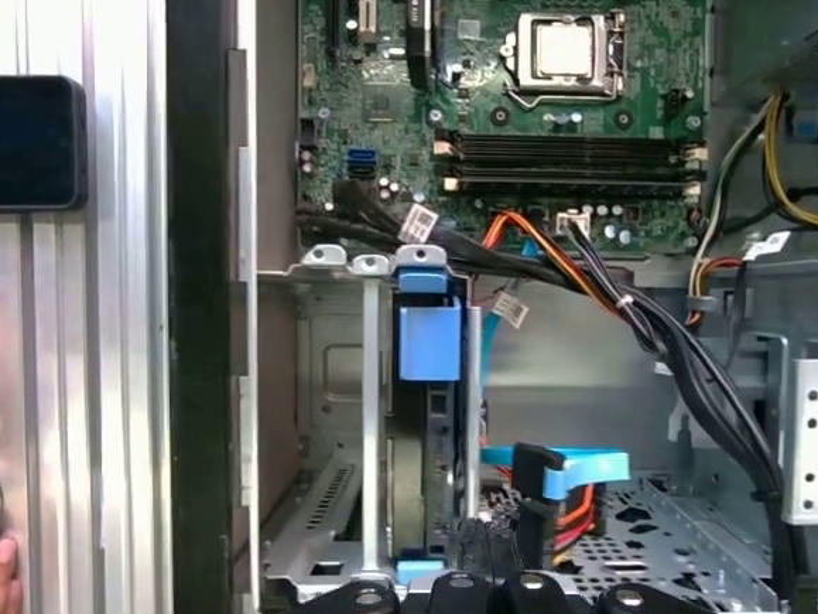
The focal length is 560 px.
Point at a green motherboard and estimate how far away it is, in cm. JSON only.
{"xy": [626, 37], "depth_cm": 33.4}
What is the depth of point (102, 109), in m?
0.342
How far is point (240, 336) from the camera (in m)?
0.186
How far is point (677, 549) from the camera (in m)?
0.272
